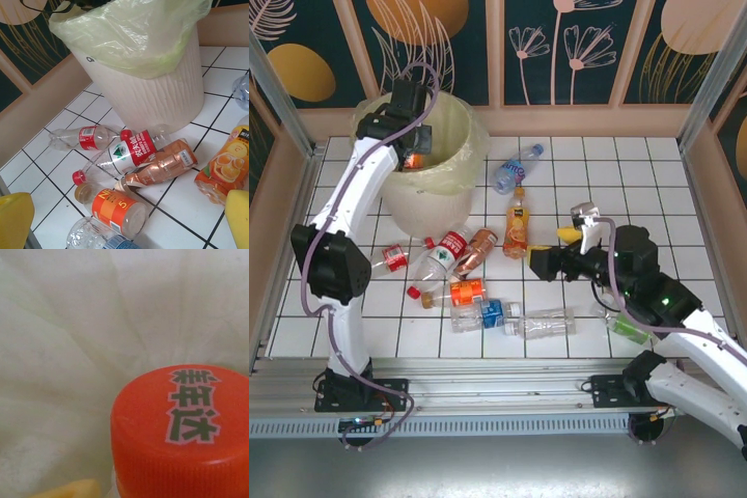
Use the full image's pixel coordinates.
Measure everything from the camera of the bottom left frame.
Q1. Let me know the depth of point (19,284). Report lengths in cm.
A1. about 13 cm

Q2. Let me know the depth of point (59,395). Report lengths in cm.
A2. about 17 cm

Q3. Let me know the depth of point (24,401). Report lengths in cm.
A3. about 16 cm

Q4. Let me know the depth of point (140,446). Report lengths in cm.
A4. about 6 cm

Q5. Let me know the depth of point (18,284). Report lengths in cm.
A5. about 13 cm

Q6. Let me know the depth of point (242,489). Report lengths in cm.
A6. about 6 cm

